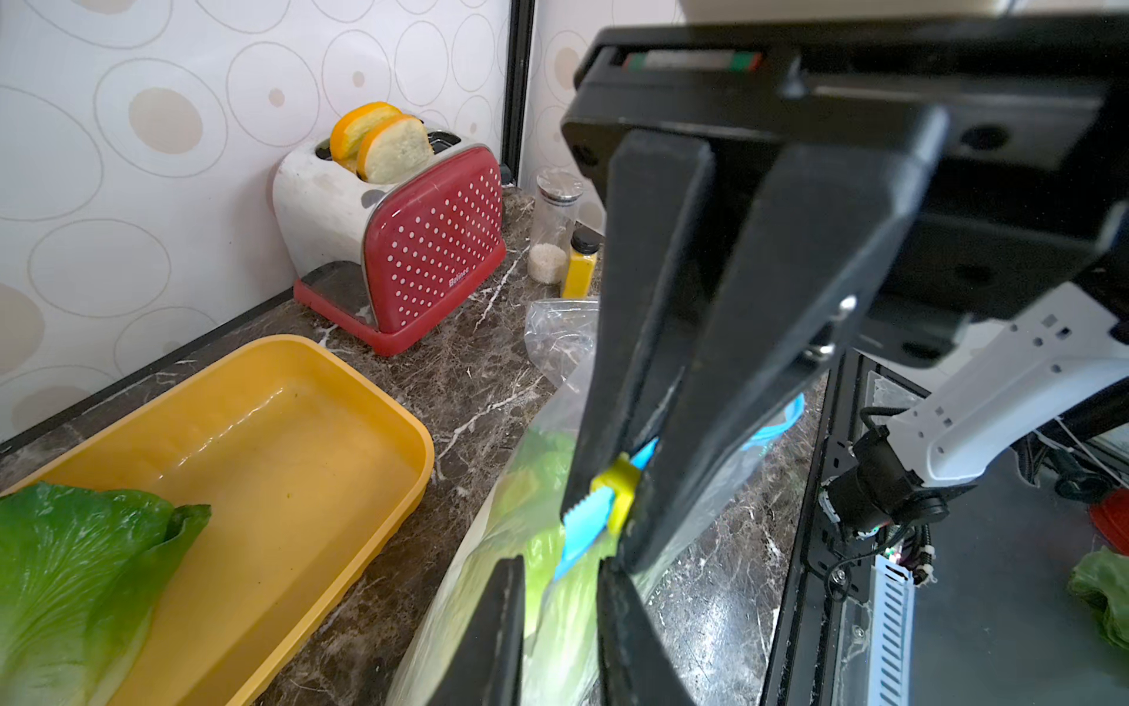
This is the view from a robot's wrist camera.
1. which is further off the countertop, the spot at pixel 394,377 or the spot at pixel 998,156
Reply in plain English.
It's the spot at pixel 998,156.
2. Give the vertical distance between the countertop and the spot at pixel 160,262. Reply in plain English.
It's 82mm up.
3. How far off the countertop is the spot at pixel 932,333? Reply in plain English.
It's 385mm up.
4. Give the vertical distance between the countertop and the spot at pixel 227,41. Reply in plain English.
Its height is 262mm.
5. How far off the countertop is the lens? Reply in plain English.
It's 437mm up.
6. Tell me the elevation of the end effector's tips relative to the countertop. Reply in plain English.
The tips are 333mm up.
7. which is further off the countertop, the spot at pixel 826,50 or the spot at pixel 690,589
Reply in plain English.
The spot at pixel 826,50 is higher.
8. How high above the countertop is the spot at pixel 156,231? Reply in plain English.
It's 114mm up.
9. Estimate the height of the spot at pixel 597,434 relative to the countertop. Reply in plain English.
It's 365mm up.
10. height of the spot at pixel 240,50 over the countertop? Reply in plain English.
Its height is 253mm.
